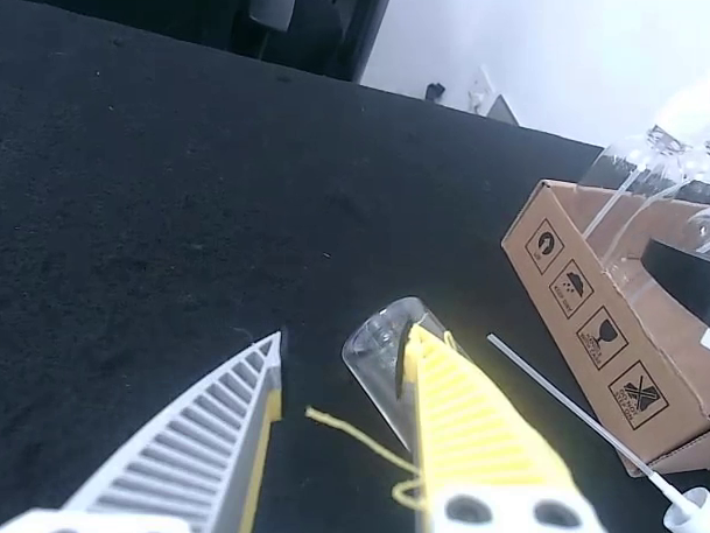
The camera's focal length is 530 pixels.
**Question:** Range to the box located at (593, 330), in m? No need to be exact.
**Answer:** 0.26 meters

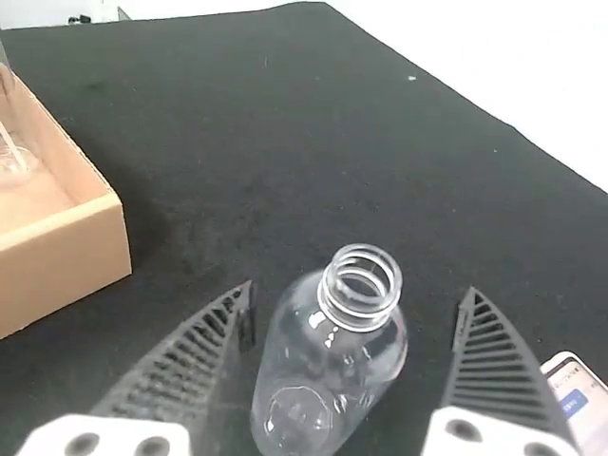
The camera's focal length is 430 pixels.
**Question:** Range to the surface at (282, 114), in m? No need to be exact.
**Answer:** 0.32 meters

